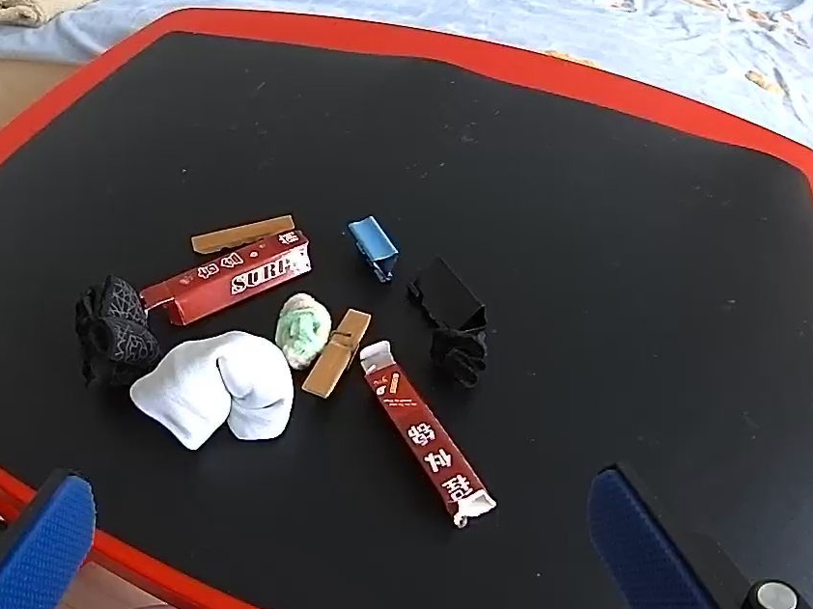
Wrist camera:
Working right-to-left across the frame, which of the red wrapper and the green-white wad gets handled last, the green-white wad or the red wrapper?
the green-white wad

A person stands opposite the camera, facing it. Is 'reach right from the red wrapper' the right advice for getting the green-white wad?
yes

